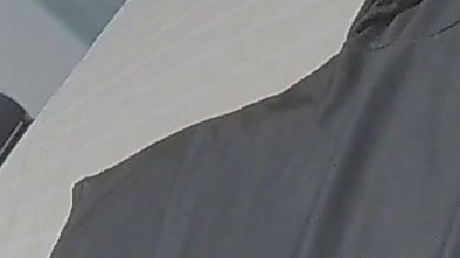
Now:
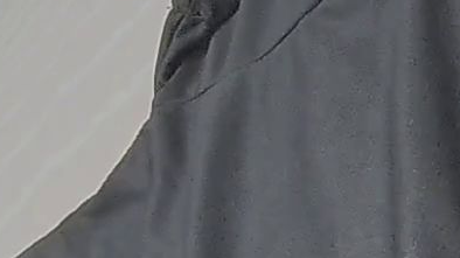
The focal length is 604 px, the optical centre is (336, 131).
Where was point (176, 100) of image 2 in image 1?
[361, 48]
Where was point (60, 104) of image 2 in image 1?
[257, 31]
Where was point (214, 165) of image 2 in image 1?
[375, 93]
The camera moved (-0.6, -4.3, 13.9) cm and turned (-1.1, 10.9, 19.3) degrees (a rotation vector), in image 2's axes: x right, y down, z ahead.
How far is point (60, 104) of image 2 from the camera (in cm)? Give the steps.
Same point in image 1: (257, 31)
Lens distortion: too large to triangulate
Depth by eye ≈ 48.7 cm
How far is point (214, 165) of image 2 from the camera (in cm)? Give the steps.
Same point in image 1: (375, 93)
Lens distortion: small
Corrected for the turn = (375, 93) rotated by (1.1, -10.9, -19.3) degrees = (245, 90)
Parallax in y = 90 − 165 = -75 px
Pixels from centre = 90 − 131 = -41 px
Depth = (focal length × move down − pixels from centre × move ahead) ÷ parallax = (604 × (-4.3) − (-41) × 13.9) ÷ (-75) = (-2597.2 − (-569.9)) ÷ (-75) = -2027.3 ÷ (-75) = 27.0 cm
